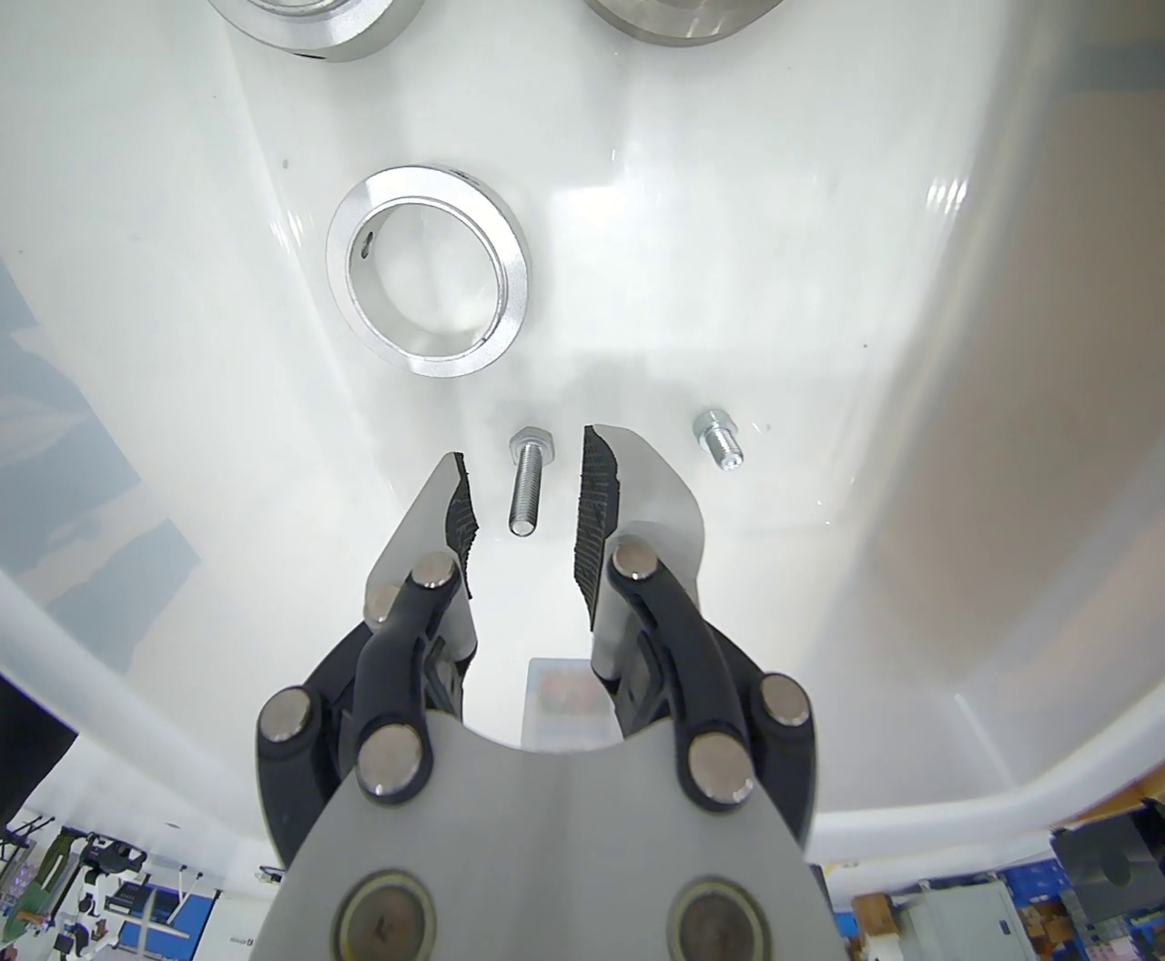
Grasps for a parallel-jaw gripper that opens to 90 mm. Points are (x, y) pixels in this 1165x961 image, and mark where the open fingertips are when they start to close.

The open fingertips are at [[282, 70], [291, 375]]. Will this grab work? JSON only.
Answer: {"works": false, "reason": "misses"}

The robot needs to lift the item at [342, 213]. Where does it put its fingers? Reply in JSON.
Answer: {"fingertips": [[329, 145], [526, 378]]}

